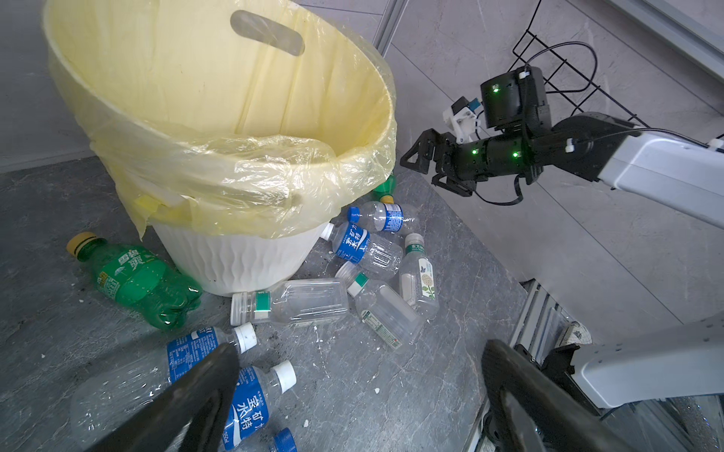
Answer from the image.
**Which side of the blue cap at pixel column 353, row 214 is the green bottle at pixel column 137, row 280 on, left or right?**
left

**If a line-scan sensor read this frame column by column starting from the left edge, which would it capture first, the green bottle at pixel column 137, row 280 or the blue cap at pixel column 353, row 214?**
the green bottle

